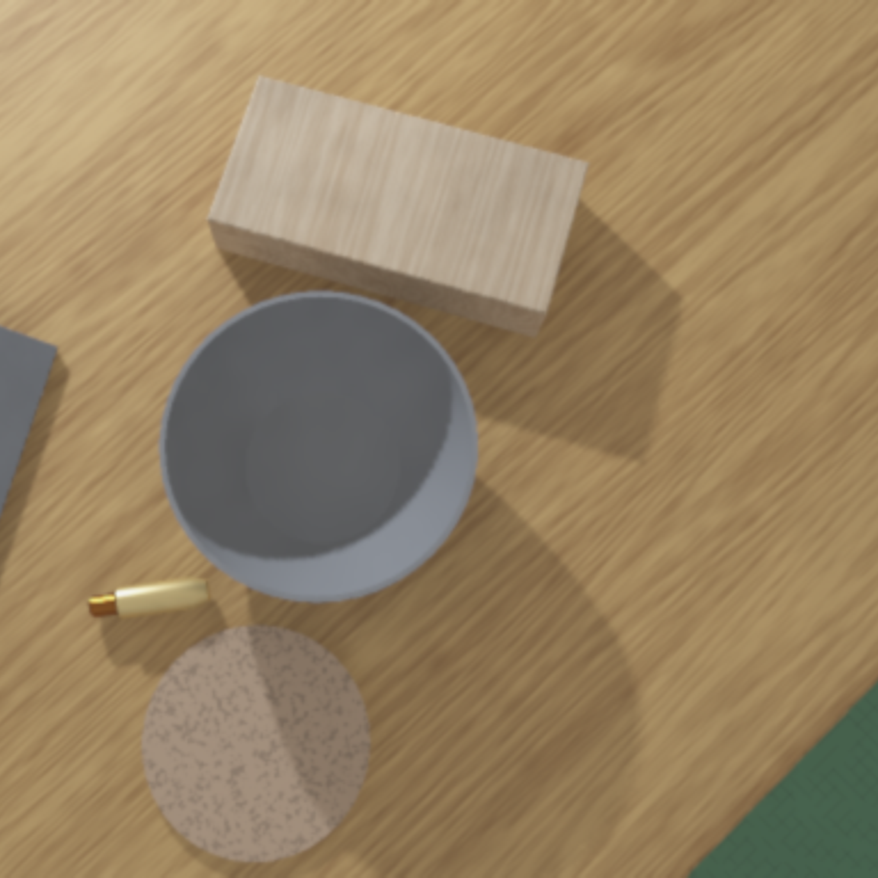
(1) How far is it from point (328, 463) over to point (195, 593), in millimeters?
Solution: 89
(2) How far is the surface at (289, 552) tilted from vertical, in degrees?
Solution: 46
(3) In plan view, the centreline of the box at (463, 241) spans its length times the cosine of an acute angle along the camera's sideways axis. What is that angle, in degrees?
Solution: 16
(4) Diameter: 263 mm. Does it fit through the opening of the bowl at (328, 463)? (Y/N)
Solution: N
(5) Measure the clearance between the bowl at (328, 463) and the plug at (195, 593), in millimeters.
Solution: 22
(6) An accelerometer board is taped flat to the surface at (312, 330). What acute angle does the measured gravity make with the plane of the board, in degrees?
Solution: 29
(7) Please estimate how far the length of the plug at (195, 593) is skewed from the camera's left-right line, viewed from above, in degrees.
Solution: 9
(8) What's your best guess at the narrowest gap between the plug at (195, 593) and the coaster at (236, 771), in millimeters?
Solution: 14
